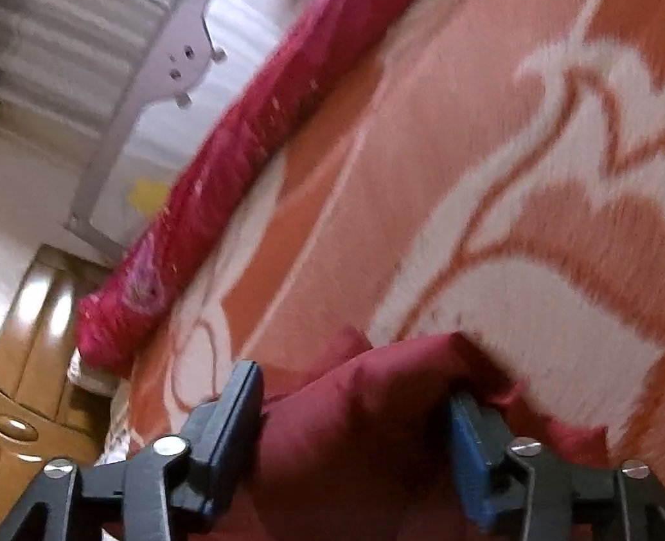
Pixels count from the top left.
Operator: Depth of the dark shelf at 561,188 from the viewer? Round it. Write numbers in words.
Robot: No dark shelf in view.
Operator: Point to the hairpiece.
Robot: Not in frame.
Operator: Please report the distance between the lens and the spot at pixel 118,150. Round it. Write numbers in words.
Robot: Fifty-three inches.
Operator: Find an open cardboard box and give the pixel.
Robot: No open cardboard box in this image.
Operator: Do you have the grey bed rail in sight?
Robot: Yes.
